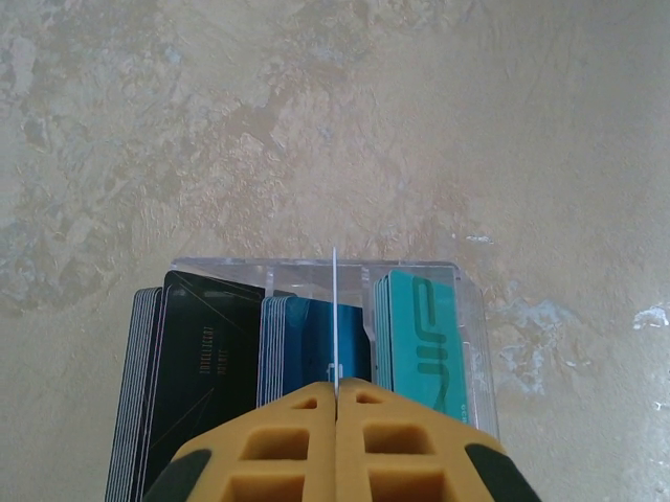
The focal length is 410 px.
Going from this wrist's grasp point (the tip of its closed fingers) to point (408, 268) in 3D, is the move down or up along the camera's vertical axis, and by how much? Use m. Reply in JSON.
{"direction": "up", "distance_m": 0.027}

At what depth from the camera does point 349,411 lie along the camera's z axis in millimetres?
74

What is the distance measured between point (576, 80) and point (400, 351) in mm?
182

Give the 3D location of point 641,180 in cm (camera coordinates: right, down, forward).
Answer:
(15.0, -3.3, 19.4)

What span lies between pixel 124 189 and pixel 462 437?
0.224 metres

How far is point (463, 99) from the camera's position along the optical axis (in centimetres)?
22.1

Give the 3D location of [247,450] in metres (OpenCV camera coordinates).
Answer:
(-0.014, 0.034, 0.068)

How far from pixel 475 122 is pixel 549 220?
6.3 cm

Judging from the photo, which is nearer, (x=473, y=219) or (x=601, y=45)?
(x=473, y=219)

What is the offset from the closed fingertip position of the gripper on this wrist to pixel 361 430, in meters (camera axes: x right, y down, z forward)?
(0.004, -0.004, -0.025)

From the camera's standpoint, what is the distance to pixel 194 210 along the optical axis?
21.9 centimetres

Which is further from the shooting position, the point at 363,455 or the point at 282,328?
the point at 282,328

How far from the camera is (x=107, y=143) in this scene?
24.1 centimetres

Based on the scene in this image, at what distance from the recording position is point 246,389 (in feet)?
0.444

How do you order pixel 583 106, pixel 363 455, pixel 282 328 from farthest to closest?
pixel 583 106
pixel 282 328
pixel 363 455

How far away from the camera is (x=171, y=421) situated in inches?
4.59

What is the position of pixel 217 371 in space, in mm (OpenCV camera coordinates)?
(-36, 39, 130)

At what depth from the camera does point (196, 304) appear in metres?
0.130

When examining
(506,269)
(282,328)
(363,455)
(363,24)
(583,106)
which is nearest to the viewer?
(363,455)

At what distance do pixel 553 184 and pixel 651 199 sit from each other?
44mm

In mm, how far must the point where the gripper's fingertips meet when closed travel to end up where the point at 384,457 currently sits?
35

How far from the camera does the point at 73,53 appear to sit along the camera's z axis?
26.8 cm

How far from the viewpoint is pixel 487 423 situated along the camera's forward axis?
16.9 centimetres

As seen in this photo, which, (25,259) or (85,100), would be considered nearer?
(25,259)

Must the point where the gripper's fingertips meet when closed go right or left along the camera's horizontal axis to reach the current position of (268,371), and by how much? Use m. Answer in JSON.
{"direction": "left", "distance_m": 0.020}

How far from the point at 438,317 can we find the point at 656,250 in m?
0.114

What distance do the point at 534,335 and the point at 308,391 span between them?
13.4 centimetres
